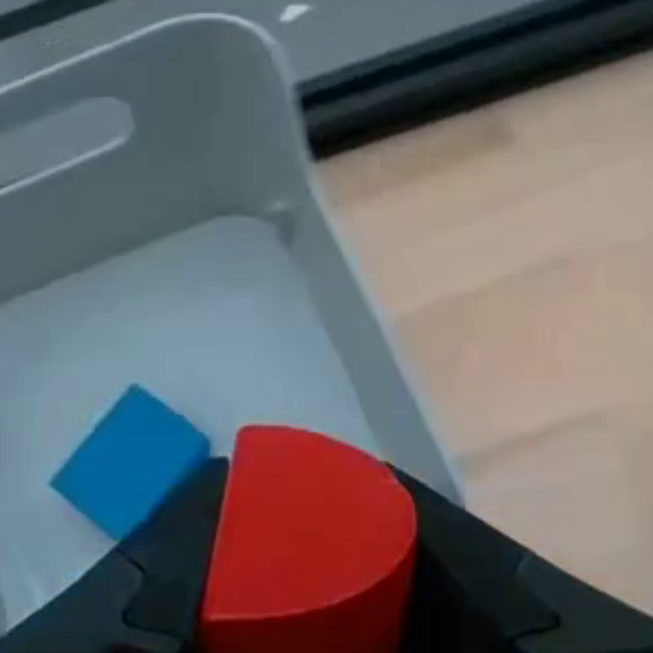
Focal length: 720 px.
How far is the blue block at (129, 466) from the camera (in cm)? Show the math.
Real span ≈ 3.8 cm
Edges: (89, 515), (175, 412)
Apparent span = √((175 - 89)² + (515 - 412)²) = 134 px
Distance from the camera = focal length · real span / apparent span = 720 · 3.8 / 134 = 20.4 cm
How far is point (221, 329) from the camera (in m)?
0.237
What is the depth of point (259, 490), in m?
0.089
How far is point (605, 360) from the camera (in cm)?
21.4
